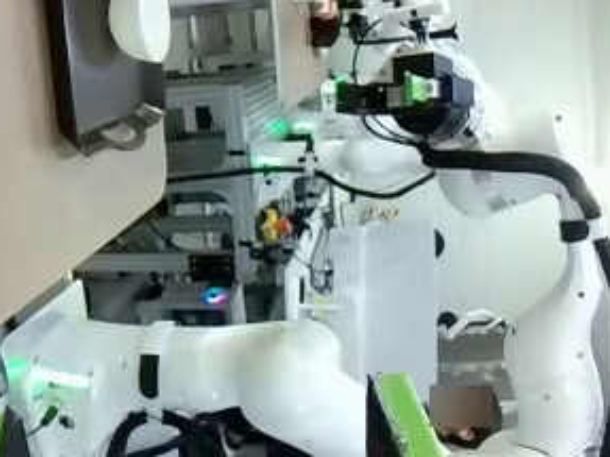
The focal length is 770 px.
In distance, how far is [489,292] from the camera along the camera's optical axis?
4.348 metres

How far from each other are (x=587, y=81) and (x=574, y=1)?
0.501 meters

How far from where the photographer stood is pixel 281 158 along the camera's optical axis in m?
2.892

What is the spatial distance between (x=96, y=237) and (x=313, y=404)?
317 millimetres

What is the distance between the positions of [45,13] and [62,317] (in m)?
0.467

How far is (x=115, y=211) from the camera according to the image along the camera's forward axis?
0.915m

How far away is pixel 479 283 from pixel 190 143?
7.204ft

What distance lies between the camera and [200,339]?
0.992 m

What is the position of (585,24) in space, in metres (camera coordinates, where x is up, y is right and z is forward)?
(1.181, 1.762, 4.437)

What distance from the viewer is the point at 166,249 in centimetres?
285.0

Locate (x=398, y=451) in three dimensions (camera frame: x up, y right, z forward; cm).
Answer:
(-3.3, 1.5, 11.3)

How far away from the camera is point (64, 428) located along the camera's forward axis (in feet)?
3.234

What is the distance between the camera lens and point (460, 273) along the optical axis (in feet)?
14.264

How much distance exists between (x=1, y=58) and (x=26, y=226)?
0.161m

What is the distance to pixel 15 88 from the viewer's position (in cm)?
66.7

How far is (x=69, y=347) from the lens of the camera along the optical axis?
988mm

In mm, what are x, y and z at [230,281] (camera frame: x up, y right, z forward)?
(-200, -273, 2874)
